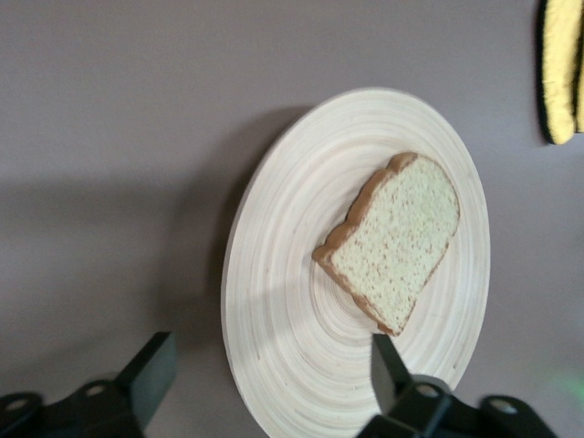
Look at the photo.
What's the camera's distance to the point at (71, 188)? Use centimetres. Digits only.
19.2
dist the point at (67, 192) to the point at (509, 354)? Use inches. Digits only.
23.1
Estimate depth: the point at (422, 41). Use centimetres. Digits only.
36.7
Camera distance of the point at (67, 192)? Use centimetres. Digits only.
19.1
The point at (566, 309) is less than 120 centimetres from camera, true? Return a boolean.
True
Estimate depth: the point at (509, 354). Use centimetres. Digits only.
51.6
